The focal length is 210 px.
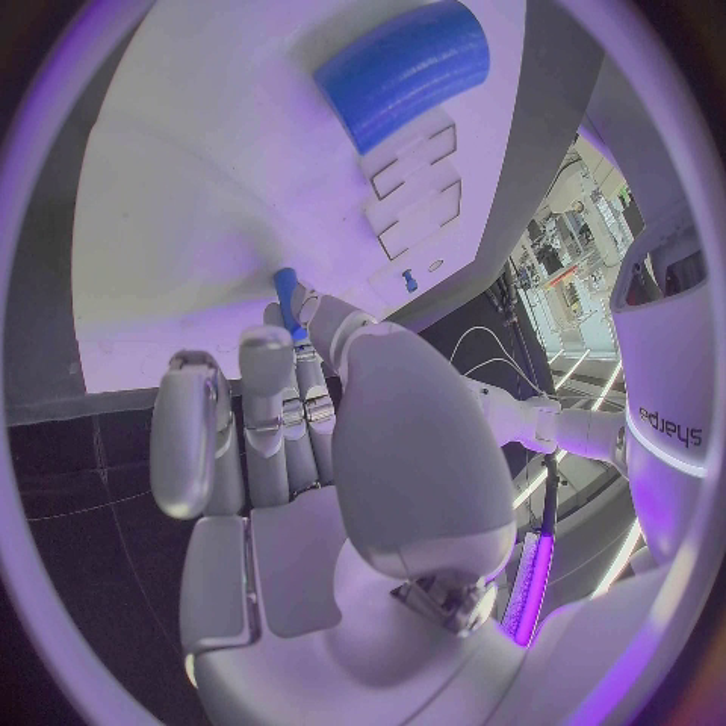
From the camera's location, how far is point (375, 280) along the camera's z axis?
222 millimetres

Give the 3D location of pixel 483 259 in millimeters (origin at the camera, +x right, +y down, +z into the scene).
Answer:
(245, -159, 333)

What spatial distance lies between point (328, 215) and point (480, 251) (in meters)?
0.298

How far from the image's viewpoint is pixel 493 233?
252 millimetres

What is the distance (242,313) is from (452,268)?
30.4 centimetres

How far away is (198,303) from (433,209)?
17.4 centimetres

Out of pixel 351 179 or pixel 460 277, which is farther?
pixel 460 277

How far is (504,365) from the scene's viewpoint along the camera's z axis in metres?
0.663

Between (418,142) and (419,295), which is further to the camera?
(419,295)

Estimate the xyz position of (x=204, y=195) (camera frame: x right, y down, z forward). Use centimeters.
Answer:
(-7.0, -6.1, 6.8)

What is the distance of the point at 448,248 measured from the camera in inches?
9.00

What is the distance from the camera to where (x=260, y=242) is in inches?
4.32

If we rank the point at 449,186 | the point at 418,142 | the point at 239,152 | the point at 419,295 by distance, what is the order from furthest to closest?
1. the point at 419,295
2. the point at 449,186
3. the point at 418,142
4. the point at 239,152

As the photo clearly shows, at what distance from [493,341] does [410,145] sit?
773mm

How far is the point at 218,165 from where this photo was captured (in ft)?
0.202

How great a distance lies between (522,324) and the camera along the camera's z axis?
1106 mm

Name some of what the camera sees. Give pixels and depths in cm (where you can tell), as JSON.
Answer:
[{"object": "thick blue cylinder", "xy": [404, 68]}, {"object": "small blue peg", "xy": [285, 295], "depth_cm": 12.8}]

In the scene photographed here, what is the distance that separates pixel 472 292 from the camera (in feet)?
1.833
